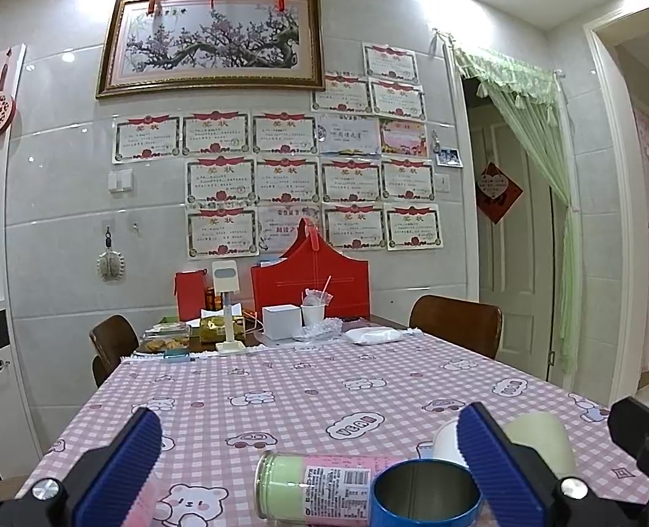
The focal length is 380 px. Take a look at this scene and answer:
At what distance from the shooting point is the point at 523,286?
2303mm

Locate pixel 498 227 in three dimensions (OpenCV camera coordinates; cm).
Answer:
(120.4, -27.1, 241.9)

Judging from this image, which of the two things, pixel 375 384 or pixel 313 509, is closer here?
pixel 313 509

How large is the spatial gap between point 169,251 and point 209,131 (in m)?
0.51

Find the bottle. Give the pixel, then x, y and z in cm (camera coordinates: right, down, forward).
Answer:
[311,491], at (-0.9, 19.0, 27.4)

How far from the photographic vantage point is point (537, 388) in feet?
1.88

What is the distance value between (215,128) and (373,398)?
124.9cm

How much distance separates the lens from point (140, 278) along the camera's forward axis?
1356 mm

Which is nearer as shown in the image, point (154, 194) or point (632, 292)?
point (154, 194)

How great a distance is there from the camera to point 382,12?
1627mm

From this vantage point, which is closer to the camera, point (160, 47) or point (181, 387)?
point (181, 387)

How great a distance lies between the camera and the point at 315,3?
1506 millimetres

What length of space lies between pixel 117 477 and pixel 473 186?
6.321ft

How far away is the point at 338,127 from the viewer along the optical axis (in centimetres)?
157.1

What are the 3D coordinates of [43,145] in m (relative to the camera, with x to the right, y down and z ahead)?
(-1.166, -0.539, 1.216)

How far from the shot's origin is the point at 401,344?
948 millimetres

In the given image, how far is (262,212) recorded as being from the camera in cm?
149.0

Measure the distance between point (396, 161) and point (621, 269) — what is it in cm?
150.5
